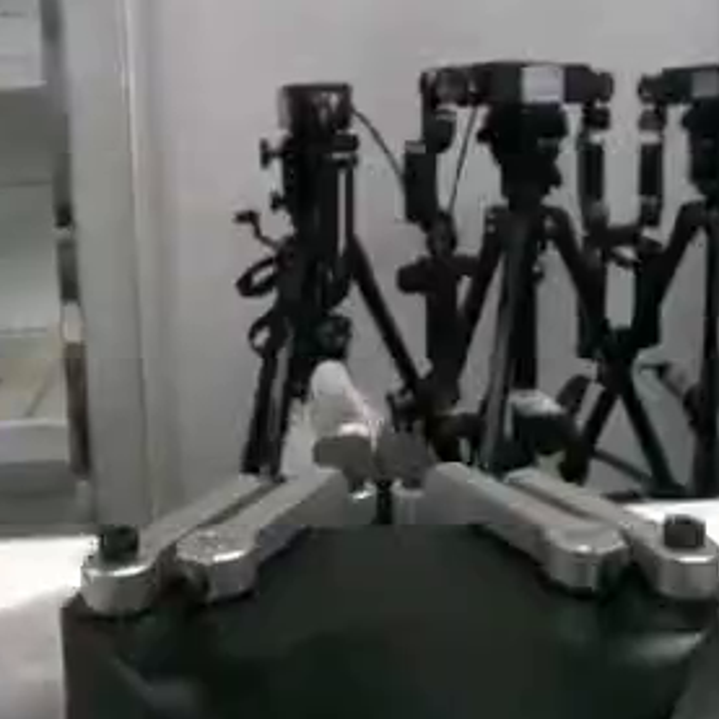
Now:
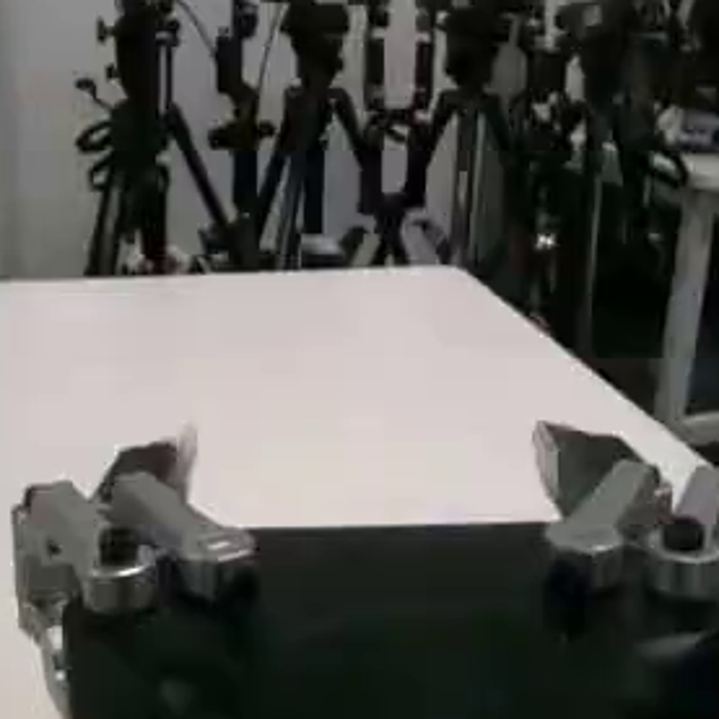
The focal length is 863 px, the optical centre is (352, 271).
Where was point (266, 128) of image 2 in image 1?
[466, 261]
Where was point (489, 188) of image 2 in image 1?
out of view
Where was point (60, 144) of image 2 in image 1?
[220, 280]
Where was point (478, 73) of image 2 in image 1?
out of view
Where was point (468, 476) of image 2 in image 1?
out of view
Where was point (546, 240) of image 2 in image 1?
out of view
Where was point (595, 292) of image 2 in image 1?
out of view
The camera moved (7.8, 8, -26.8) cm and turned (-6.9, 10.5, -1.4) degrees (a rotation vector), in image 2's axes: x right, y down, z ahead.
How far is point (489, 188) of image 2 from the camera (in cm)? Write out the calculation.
In image 1: out of view, so can't triangulate
Depth: about 142.6 cm
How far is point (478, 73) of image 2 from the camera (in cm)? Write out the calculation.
In image 1: out of view, so can't triangulate
Depth: about 140.4 cm
